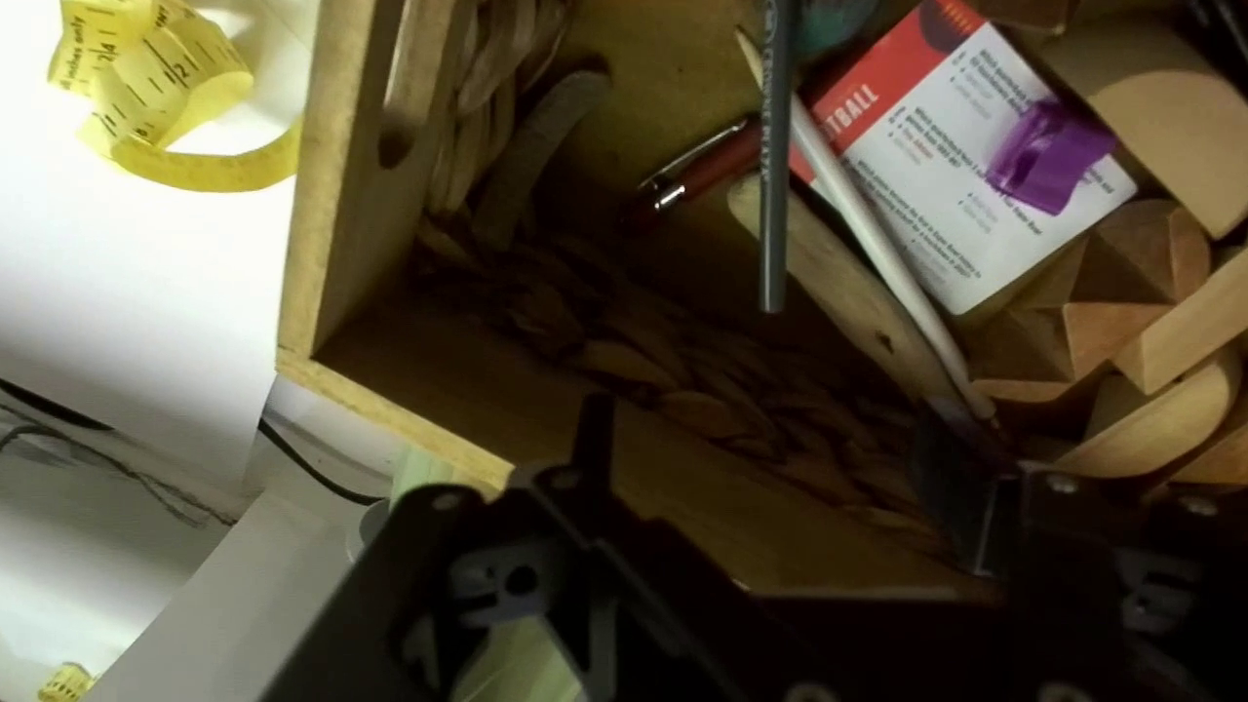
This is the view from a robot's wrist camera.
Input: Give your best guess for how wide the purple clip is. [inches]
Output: 0.9 inches
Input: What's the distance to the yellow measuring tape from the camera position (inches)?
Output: 8.5 inches
